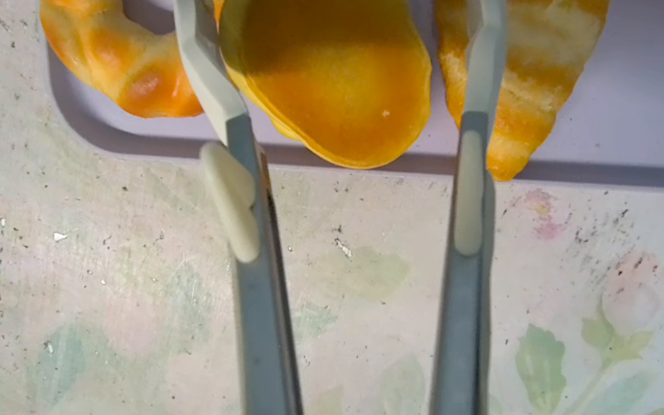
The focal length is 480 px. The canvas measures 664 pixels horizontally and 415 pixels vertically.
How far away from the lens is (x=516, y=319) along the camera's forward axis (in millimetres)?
257

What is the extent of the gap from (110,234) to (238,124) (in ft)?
0.614

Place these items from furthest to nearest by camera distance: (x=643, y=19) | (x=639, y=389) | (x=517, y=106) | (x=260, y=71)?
(x=639, y=389) > (x=643, y=19) > (x=517, y=106) > (x=260, y=71)

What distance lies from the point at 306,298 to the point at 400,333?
55 mm

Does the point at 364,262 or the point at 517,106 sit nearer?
the point at 517,106

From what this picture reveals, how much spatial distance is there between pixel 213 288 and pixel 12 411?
0.471 ft

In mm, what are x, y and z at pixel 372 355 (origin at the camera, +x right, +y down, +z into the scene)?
(24, 77, 267)

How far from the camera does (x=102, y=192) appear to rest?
0.255 metres

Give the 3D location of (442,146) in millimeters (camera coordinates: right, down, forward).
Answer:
(56, -28, 235)

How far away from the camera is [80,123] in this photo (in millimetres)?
236

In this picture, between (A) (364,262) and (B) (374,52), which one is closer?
(B) (374,52)

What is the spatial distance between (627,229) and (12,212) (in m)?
0.322

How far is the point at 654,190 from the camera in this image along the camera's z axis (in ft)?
0.726

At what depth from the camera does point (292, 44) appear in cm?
17.2

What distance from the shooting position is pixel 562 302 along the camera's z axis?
0.253m

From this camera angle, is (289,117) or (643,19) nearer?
(289,117)

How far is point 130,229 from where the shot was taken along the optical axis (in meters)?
0.259

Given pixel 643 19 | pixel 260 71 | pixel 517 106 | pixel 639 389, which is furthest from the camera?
pixel 639 389

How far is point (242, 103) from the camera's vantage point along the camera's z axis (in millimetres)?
108

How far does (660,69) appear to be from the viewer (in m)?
0.219

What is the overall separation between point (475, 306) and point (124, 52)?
0.187 m

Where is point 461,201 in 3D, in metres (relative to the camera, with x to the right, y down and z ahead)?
(0.025, -0.001, 0.089)

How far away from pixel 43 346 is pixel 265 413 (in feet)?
0.838
